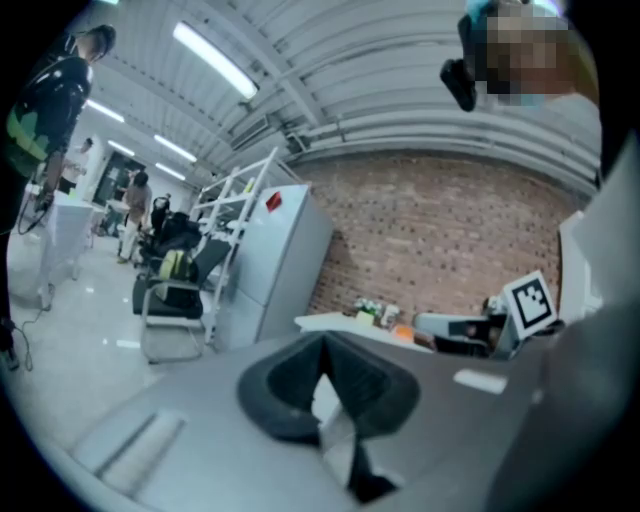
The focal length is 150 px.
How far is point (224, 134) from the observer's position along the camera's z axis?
6.789 feet

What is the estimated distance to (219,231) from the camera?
136.2cm

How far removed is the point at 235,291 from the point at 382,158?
190.3 cm

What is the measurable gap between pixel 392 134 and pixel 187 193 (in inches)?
256.53

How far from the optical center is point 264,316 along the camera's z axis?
35.47 inches

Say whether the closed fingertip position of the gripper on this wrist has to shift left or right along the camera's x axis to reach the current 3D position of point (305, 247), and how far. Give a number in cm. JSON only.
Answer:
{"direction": "left", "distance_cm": 13.5}

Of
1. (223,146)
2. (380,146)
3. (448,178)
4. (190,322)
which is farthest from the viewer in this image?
(223,146)

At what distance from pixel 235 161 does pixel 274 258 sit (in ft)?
11.652

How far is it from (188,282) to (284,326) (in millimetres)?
761

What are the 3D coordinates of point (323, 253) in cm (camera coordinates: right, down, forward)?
(0.6, -1.8, 133.2)

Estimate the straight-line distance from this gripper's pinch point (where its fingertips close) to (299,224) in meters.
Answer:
0.923

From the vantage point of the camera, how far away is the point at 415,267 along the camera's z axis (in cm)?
102.3

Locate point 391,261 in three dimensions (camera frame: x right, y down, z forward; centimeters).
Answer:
(54.1, 4.7, 112.7)

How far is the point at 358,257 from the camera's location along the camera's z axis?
127.2cm

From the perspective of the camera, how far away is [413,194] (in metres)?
1.156

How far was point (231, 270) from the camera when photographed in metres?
1.132

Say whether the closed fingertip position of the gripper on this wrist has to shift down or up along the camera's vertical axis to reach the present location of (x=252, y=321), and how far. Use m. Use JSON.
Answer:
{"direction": "down", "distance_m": 0.379}

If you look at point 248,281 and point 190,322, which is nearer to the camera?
point 248,281

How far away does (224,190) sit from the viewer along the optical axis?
1.741 m

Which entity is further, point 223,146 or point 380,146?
point 223,146

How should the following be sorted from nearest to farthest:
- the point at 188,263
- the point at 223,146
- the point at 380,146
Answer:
the point at 188,263 < the point at 380,146 < the point at 223,146

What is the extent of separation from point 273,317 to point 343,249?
0.818 meters

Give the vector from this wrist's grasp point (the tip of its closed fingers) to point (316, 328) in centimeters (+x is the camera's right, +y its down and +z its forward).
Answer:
(-3.8, 29.9, 57.3)

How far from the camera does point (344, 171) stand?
1.610 meters

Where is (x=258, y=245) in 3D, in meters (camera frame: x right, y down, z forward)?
(-0.460, -0.072, 1.028)

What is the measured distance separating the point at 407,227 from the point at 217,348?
1.912m
